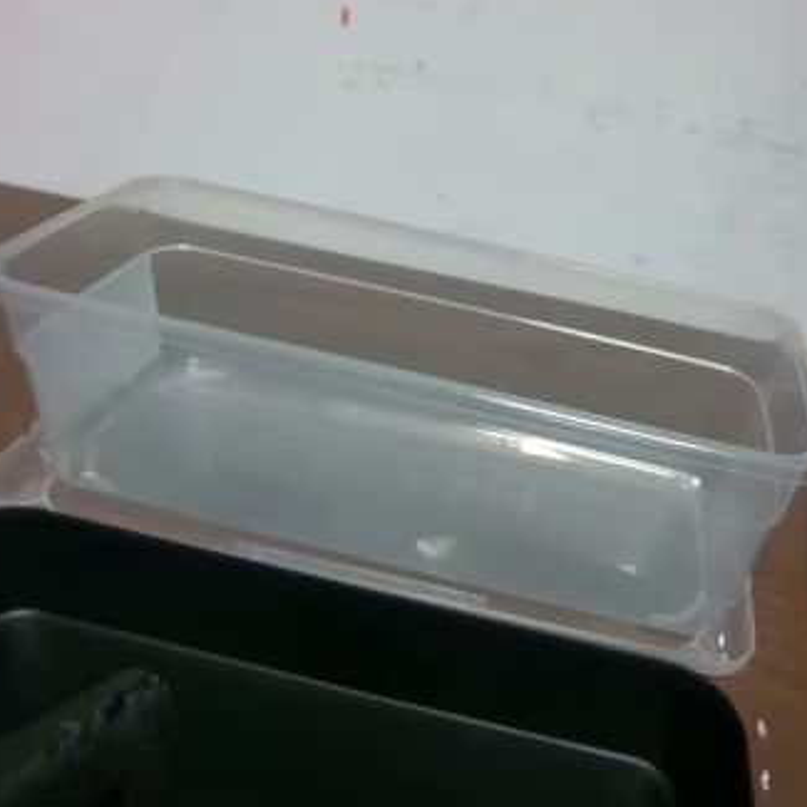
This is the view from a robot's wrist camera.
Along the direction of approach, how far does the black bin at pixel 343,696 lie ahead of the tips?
Roughly 141 millimetres.
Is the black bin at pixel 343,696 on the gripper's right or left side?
Left.
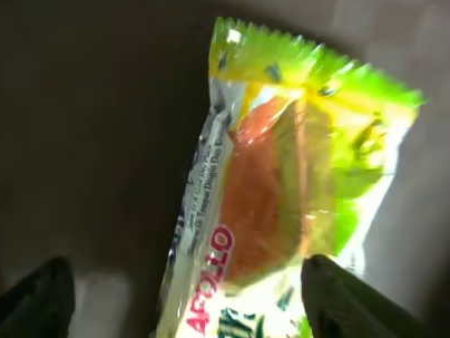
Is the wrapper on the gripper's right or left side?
Right.
